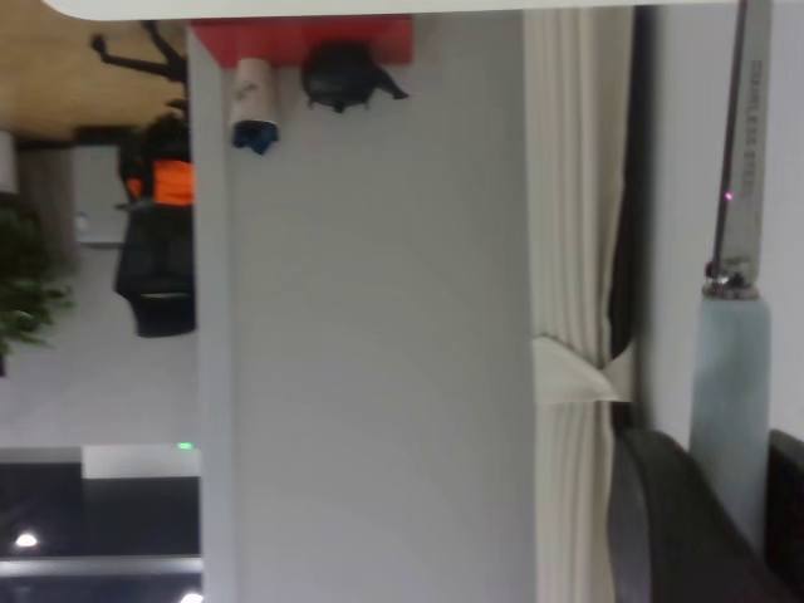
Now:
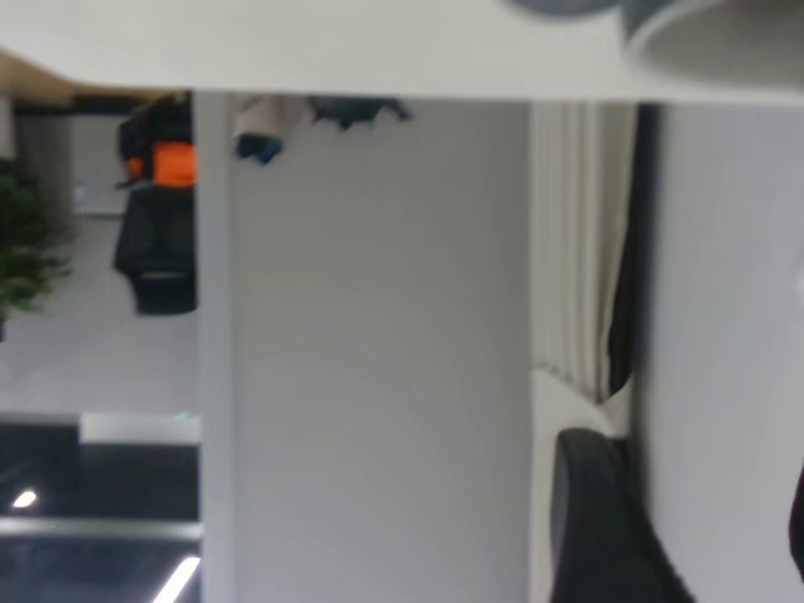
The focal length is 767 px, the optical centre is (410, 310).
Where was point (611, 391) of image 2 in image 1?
[612, 355]
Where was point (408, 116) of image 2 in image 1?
[404, 95]
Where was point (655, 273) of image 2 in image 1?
[652, 228]
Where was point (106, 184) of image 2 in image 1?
[106, 212]
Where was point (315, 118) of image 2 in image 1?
[311, 101]
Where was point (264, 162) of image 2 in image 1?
[260, 153]
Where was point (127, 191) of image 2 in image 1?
[127, 212]
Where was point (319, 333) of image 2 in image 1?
[320, 320]
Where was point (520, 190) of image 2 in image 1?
[514, 164]
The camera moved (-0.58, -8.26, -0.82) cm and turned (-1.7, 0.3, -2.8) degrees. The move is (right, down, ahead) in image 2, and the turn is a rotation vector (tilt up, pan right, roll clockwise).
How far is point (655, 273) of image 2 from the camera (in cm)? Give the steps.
In image 1: (652, 228)
Lens distortion: small
With the camera's turn undone = (652, 228) rotated by (1.7, -0.3, 2.8) degrees = (653, 217)
Parallax in y = 217 - 273 = -56 px
Pixels from centre = 217 - 310 = -93 px
Depth = (focal length * move down - pixels from centre * move ahead) / parallax = (767 * (-8.26) - (-93) * (-0.82)) / (-56) = (-6335.42 - 76.26) / (-56) = -6411.68 / (-56) = 114.5 cm
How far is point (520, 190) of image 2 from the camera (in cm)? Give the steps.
In image 1: (514, 164)
Lens distortion: small
With the camera's turn undone = (514, 164) rotated by (1.7, -0.3, 2.8) degrees = (518, 146)
Parallax in y = 146 - 190 = -44 px
Pixels from centre = 146 - 310 = -164 px
Depth = (focal length * move down - pixels from centre * move ahead) / parallax = (767 * (-8.26) - (-164) * (-0.82)) / (-44) = (-6335.42 - 134.48) / (-44) = -6469.9 / (-44) = 147.0 cm
